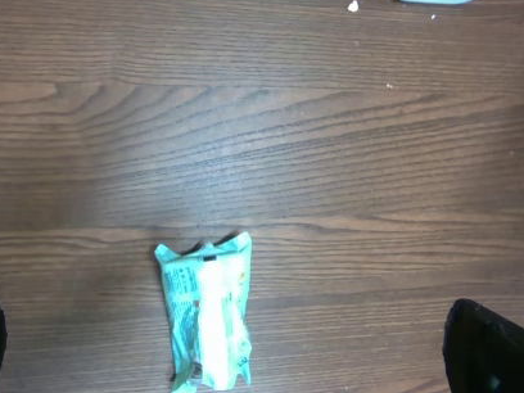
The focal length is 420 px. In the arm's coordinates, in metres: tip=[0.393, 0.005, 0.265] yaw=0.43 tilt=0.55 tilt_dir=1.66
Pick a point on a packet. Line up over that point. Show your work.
Packet: pixel (204, 275)
Going straight down, the gripper lands at: (154, 232)
Error right in the image ≈ 0.038 m
Error up in the image ≈ -0.032 m
Image right, in the arm's axes = (cos(yaw), sin(yaw)) = (cos(0.43), sin(0.43)) = (0.909, 0.417)
Image up, in the arm's axes = (-sin(yaw), cos(yaw)) = (-0.417, 0.909)
Move = error right · image right + error up · image up = 0.038 · (0.909, 0.417) + (-0.032) · (-0.417, 0.909) = (0.048, -0.013) m
New position = tip + move = (0.393, 0.005) + (0.048, -0.013) = (0.441, -0.008) m
Length of the move = √(0.048² + (-0.013)²) = 0.050 m
Lined up before the move (within 0.02 m)? 0.050 ≥ 0.02, so no
